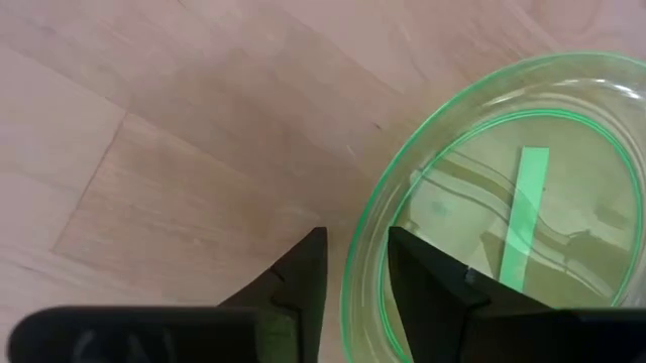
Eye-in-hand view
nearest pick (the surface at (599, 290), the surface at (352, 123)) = surface at (352, 123)
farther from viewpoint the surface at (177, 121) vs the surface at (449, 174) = surface at (449, 174)
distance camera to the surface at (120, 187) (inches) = 3.7
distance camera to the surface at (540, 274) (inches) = 5.4
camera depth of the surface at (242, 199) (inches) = 4.0
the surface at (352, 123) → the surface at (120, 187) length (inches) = 2.8
